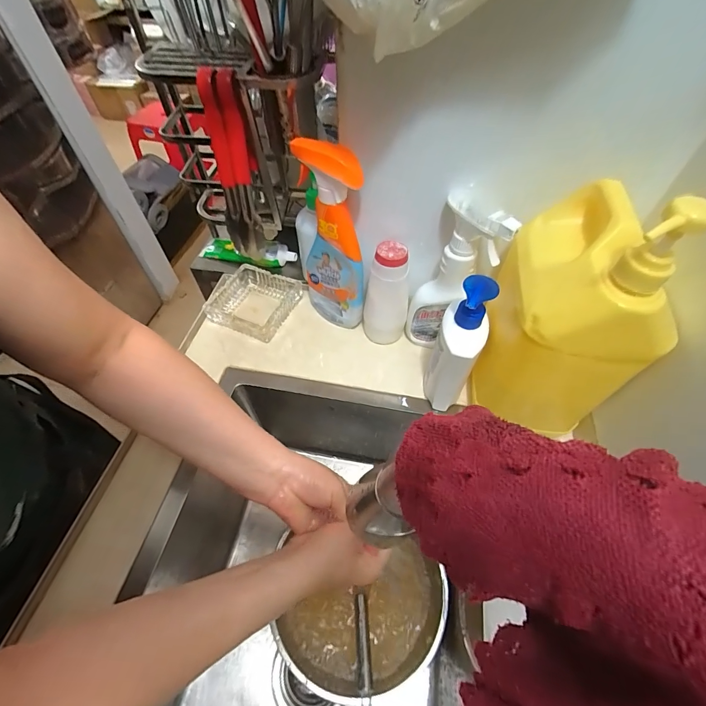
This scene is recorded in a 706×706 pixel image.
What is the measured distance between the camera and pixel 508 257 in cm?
40.8

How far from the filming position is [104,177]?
125.9cm

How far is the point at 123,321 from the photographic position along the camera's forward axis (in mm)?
327

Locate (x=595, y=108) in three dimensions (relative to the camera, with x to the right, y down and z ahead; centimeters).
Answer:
(26.0, -26.2, 37.8)

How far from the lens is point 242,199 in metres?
0.48

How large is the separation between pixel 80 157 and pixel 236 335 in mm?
1148

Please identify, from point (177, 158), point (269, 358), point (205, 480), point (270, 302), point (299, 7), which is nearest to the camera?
point (299, 7)

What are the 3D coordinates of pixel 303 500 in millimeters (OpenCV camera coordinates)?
(-50, 151, 361)

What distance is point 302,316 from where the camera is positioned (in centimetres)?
60.8

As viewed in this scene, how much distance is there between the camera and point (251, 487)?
1.135 ft

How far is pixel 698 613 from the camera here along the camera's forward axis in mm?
57

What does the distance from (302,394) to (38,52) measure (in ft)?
4.20

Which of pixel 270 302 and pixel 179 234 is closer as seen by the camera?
pixel 270 302

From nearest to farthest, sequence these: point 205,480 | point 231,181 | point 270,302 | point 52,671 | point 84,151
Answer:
point 52,671 → point 231,181 → point 270,302 → point 205,480 → point 84,151

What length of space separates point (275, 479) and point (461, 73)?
42.2 cm

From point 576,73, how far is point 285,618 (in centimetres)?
72.3

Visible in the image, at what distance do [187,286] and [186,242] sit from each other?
215mm

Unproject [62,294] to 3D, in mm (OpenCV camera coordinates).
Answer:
(-222, -45, 269)

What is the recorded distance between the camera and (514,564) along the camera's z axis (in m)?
0.08

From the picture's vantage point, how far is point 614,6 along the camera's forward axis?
0.907 feet

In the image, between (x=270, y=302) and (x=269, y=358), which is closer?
(x=269, y=358)

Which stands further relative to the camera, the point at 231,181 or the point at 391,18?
the point at 231,181

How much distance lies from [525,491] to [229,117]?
1.580 feet
